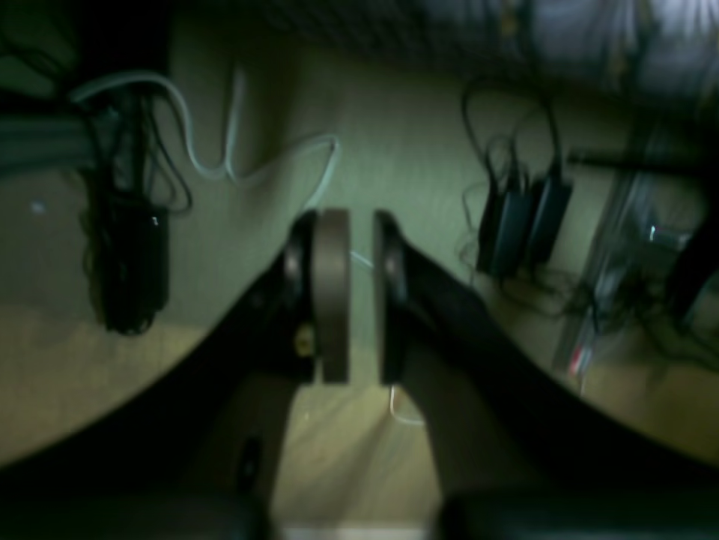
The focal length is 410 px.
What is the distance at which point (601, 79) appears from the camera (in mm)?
127

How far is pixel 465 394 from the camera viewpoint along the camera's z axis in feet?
0.220

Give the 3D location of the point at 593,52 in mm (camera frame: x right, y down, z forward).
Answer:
(66, -61, 115)

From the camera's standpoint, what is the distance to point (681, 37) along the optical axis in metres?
0.110

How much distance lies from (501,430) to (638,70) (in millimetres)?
120

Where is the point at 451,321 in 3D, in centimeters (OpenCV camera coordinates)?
(1.7, 1.0, 7.6)

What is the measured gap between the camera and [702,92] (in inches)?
4.94

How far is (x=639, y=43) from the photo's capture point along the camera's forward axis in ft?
0.364

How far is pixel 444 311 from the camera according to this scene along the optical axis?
3.08 inches

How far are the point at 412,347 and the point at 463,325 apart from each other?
1.6 centimetres

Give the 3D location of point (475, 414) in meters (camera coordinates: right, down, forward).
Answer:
(0.018, 0.023, 0.064)

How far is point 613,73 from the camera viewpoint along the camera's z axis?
0.123m

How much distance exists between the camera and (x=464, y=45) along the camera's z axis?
0.119m

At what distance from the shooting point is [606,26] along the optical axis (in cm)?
10.8
